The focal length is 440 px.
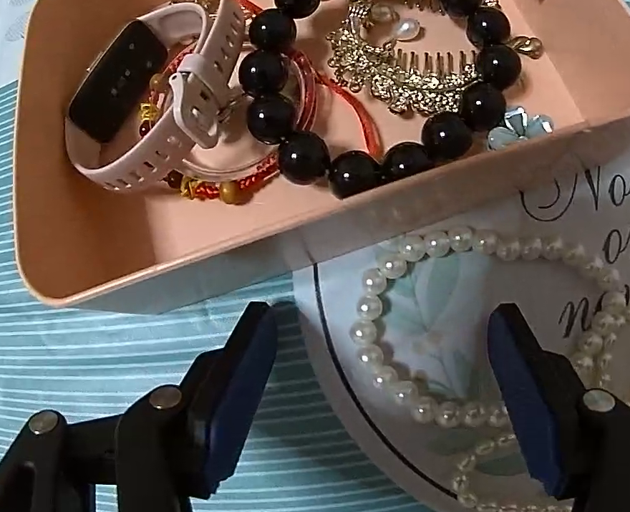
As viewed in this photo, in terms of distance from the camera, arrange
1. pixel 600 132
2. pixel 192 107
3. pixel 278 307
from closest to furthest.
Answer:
pixel 600 132 → pixel 192 107 → pixel 278 307

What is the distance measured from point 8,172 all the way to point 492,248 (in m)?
0.192

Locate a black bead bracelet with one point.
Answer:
[447,135]

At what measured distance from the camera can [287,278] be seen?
13.1 cm

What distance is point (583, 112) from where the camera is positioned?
12.1cm

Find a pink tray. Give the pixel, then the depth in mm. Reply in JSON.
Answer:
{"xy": [43, 233], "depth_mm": 105}

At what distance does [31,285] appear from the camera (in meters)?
0.094

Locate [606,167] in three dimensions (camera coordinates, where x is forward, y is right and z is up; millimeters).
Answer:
(123, 98, 28)

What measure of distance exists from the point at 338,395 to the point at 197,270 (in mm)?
56

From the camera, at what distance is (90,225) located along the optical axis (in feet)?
0.415

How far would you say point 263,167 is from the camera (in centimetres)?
13.0

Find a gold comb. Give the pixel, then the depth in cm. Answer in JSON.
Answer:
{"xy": [415, 69], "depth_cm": 13.2}

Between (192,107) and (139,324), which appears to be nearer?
(192,107)

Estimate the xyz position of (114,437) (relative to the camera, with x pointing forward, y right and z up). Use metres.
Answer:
(0.073, -0.039, -0.035)

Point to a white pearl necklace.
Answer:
(429, 250)

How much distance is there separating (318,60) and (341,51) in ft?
0.043

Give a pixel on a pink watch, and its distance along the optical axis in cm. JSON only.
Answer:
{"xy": [143, 90], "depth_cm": 14.2}

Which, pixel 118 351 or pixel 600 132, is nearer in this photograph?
pixel 600 132

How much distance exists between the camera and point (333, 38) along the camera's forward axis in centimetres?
12.8

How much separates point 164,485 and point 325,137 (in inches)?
4.21

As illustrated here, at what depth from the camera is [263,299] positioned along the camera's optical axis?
0.431 ft

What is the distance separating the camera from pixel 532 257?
0.119m
